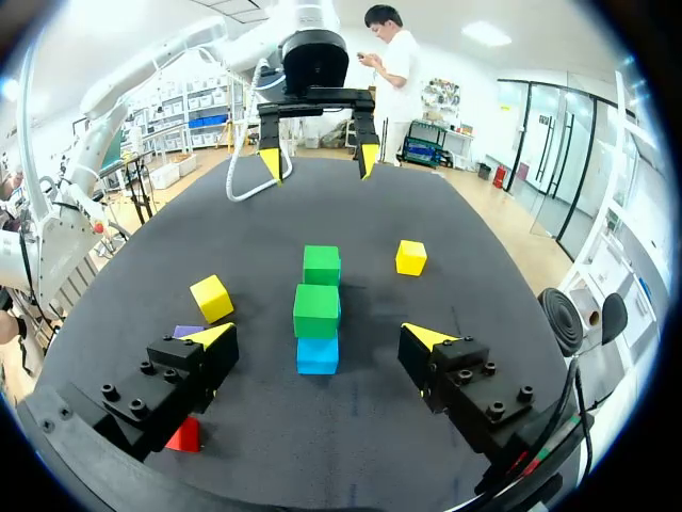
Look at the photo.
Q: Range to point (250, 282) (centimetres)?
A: Roughly 24.0cm.
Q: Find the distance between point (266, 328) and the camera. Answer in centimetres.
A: 19.6cm.
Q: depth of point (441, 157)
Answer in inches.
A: 146.2in from the camera.
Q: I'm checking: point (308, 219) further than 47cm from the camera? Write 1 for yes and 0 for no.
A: 0
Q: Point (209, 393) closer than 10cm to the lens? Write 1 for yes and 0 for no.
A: 1
